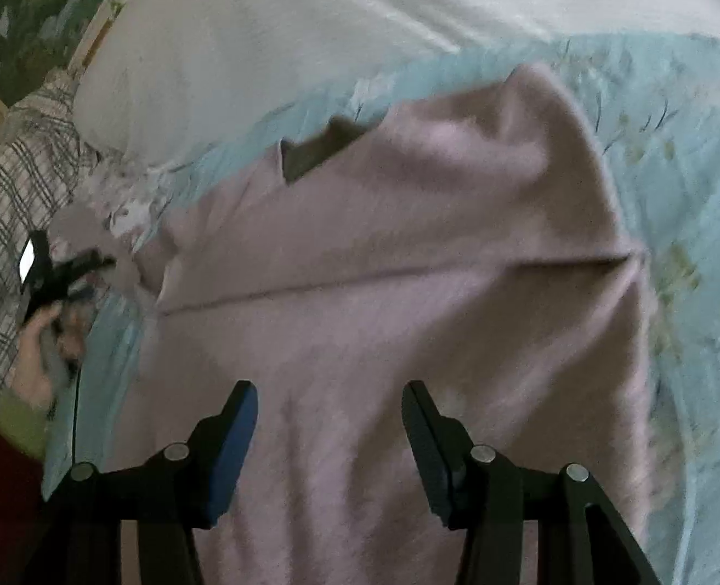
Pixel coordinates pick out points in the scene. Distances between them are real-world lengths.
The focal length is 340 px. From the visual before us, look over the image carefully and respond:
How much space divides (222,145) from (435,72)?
36.0 cm

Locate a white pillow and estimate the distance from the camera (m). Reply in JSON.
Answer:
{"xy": [277, 23], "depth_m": 0.326}

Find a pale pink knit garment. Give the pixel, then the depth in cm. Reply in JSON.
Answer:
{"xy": [387, 291], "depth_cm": 21.4}

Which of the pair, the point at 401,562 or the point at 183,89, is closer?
the point at 401,562

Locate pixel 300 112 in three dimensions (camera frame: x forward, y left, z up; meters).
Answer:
(0.389, 0.072, 0.233)

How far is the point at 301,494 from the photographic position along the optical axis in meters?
0.163

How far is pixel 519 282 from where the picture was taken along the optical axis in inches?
6.77

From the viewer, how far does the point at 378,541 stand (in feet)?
0.412

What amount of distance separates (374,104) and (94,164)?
74.5 centimetres

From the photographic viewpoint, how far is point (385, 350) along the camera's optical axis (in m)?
0.194

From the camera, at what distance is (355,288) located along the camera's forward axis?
0.226m

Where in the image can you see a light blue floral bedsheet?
[705,160]

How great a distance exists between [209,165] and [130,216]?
23.8cm

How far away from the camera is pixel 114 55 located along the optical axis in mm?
364

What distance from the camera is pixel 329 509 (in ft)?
0.491

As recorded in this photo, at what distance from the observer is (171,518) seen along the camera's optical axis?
0.048 m

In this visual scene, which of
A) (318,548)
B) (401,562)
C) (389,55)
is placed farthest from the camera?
(389,55)

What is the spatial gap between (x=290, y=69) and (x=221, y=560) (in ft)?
1.750

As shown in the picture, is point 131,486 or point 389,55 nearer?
point 131,486

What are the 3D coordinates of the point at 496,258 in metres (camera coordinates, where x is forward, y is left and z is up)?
(0.182, -0.078, 0.020)
